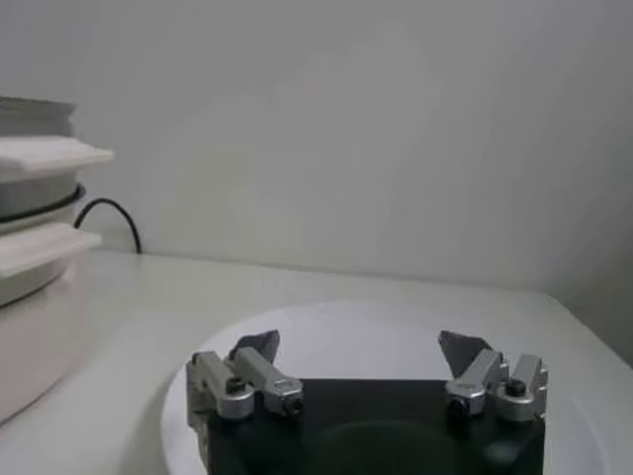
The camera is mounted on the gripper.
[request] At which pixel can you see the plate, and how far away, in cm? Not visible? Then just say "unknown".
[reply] [350, 323], 43.5 cm
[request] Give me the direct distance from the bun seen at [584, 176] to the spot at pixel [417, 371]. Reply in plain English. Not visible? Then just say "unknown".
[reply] unknown
